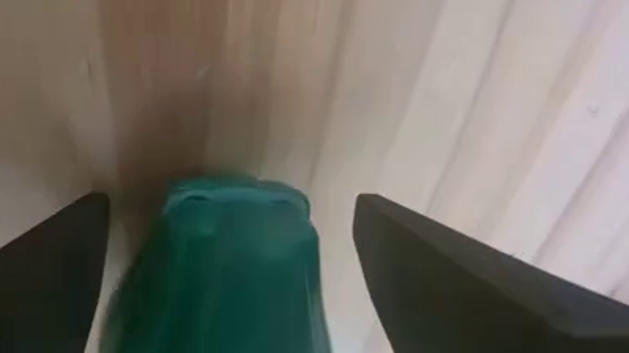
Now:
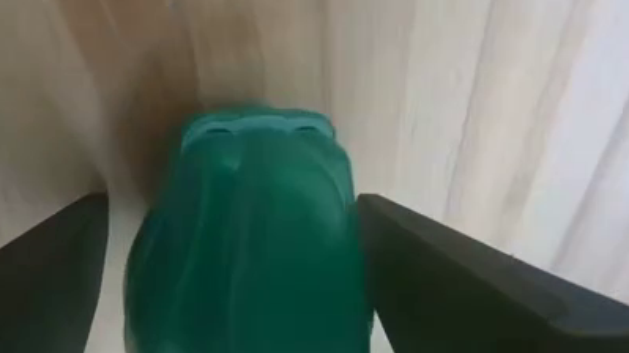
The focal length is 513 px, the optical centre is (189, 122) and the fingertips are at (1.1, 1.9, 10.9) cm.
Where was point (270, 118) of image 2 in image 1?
[248, 191]
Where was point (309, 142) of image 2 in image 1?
[282, 214]
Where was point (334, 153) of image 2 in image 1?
[305, 226]
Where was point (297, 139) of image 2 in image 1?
[270, 211]
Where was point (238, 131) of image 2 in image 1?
[217, 200]
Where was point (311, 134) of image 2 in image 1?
[284, 207]
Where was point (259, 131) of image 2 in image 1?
[235, 202]
